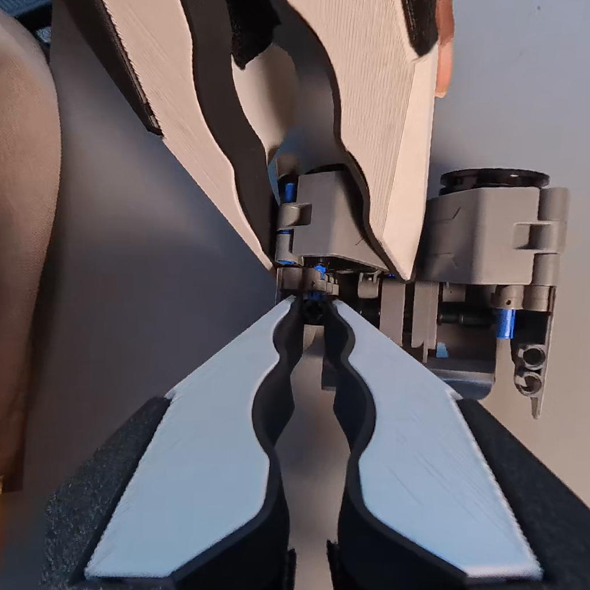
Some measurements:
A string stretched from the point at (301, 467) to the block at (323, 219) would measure 0.091 m.
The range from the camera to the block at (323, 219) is 0.140 m.
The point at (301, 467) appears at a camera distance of 0.167 m.
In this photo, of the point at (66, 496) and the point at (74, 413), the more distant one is the point at (74, 413).
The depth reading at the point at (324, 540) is 0.158 m.
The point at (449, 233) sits 0.133 m from the camera.
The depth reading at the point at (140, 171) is 0.219 m.
